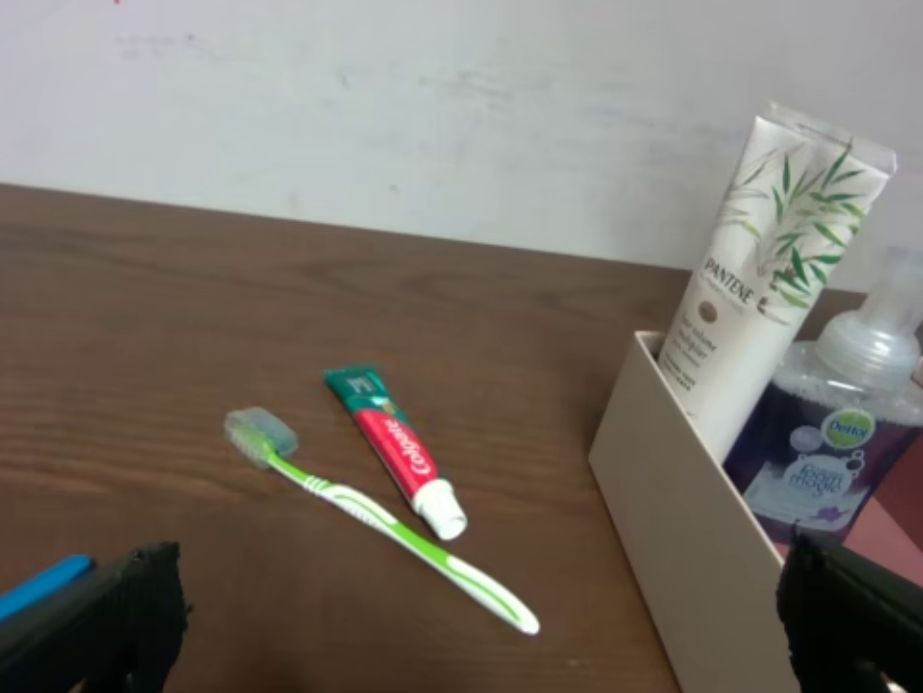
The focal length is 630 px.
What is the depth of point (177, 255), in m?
0.496
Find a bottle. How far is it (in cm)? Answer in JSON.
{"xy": [839, 420], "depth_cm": 30.2}
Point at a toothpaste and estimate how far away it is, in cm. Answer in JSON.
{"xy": [356, 384], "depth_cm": 37.7}
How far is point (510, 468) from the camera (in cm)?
36.0
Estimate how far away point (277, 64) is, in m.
0.515
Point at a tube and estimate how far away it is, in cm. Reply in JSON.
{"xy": [814, 174], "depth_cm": 23.8}
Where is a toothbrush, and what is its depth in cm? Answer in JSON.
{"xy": [262, 436], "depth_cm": 32.6}
